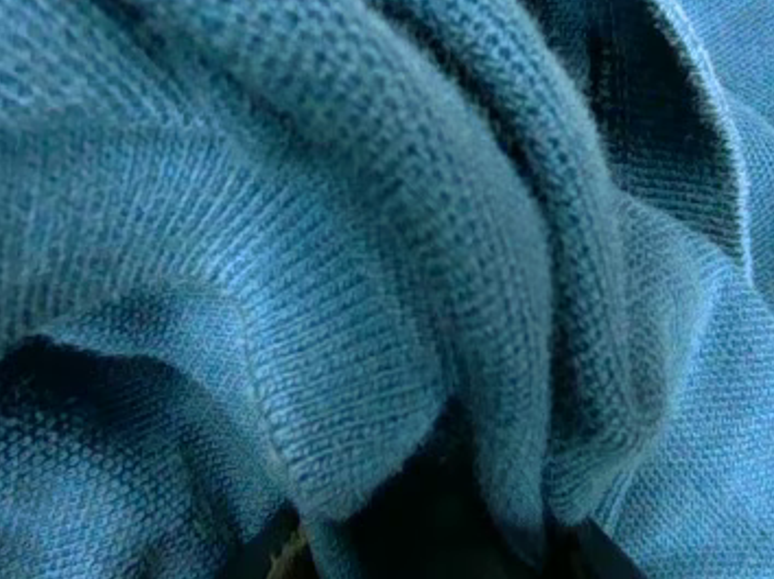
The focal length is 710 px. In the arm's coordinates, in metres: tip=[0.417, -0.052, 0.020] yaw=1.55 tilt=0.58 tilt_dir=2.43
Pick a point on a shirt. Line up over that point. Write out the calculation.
Shirt: at (438, 400)
Going straight down, the gripper lands at: (431, 542)
Error right in the picture ≈ -0.003 m
Error up in the picture ≈ 0.021 m
Picture right, in the arm's axes = (cos(yaw), sin(yaw)) = (cos(1.55), sin(1.55)) = (0.021, 1.000)
Picture up, in the arm's axes = (-sin(yaw), cos(yaw)) = (-1.000, 0.021)
Move = error right · picture right + error up · picture up = -0.003 · (0.021, 1.000) + 0.021 · (-1.000, 0.021) = (-0.021, -0.003) m
New position = tip + move = (0.417, -0.052) + (-0.021, -0.003) = (0.396, -0.055) m
Length of the move = √((-0.021)² + (-0.003)²) = 0.021 m
Lined up already (within 0.02 m)? 0.021 ≥ 0.02, so no
